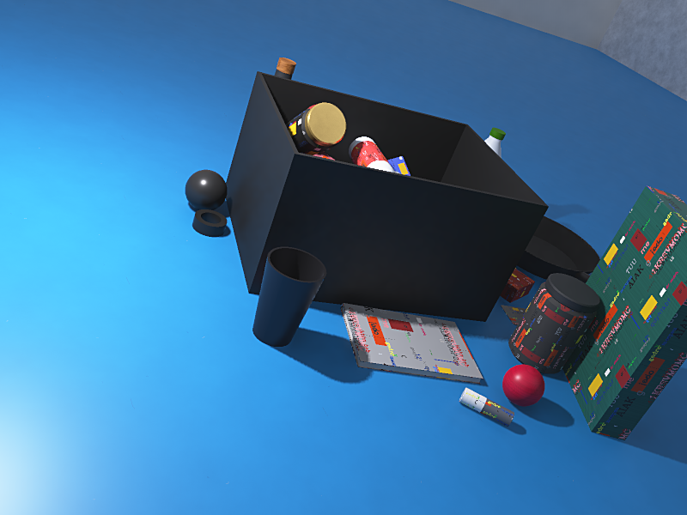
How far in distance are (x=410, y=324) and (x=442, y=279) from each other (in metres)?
0.09

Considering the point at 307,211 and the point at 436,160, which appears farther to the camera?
the point at 436,160

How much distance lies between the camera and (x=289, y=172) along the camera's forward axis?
2.837ft

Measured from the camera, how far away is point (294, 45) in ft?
7.28

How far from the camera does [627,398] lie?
3.022 feet

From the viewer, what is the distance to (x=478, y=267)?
1041mm

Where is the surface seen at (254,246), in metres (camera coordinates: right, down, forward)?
(-0.125, -0.015, 0.962)

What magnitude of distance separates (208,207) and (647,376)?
2.244ft

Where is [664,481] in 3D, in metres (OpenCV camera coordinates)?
(0.428, 0.300, 0.911)

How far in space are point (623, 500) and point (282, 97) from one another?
30.31 inches

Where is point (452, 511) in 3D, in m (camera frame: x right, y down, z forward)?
(0.119, 0.275, 0.741)

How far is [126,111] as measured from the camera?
1338 mm

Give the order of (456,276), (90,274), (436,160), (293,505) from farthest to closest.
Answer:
(436,160), (456,276), (90,274), (293,505)

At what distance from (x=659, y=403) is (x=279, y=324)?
640 mm

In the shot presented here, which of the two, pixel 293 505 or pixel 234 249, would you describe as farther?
pixel 234 249

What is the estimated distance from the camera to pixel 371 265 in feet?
3.23

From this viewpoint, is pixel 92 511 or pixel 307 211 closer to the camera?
pixel 92 511

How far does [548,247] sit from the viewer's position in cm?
146.4

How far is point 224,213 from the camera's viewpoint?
3.693 feet

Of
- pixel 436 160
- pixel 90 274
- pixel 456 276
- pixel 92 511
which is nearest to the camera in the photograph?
pixel 92 511

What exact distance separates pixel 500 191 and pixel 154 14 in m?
1.32

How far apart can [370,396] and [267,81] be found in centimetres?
53.8

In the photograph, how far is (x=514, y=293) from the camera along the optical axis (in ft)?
3.90
